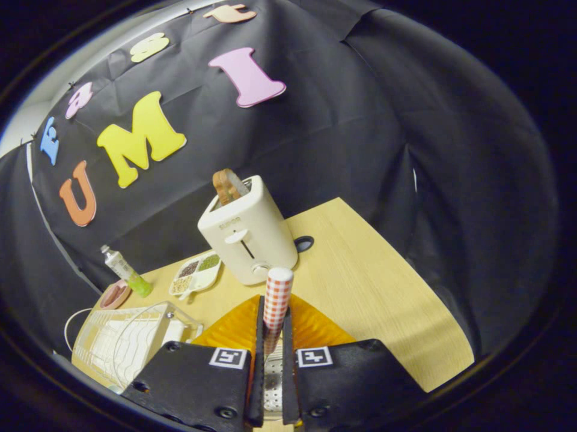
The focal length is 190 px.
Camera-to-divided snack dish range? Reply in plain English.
The camera is 43.3 centimeters from the divided snack dish.
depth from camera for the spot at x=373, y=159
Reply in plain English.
Looks like 61.5 centimeters.
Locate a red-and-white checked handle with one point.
x=277, y=294
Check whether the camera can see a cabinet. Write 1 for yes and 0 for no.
0
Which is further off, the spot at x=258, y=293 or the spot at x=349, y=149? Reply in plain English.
The spot at x=349, y=149 is further.
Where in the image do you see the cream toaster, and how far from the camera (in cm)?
x=248, y=237, 27.7 centimeters
